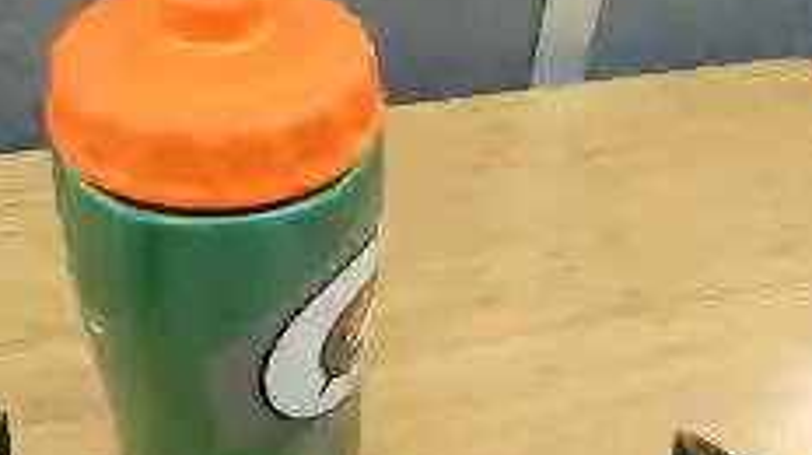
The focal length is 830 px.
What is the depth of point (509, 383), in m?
0.355
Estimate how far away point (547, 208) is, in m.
0.442
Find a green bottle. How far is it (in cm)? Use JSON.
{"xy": [215, 92], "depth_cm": 15.0}
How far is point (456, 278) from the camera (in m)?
0.402
